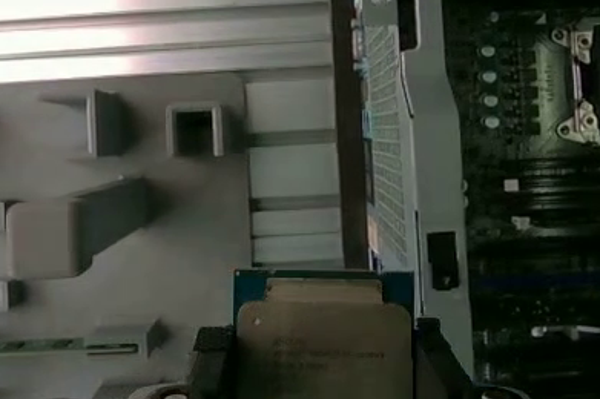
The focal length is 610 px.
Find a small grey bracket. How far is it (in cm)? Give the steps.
Position in the image: (198, 128)
Edge pixels: (168, 130), (227, 130)
Span in pixels = 227 − 168 = 59 px
Physical span ≈ 3.3 cm
Distance from the camera = focal length × physical span ÷ span in pixels = 610 × 3.3 ÷ 59 = 34.1 cm
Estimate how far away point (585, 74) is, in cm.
35.4
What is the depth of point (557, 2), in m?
0.356
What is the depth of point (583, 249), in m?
0.352
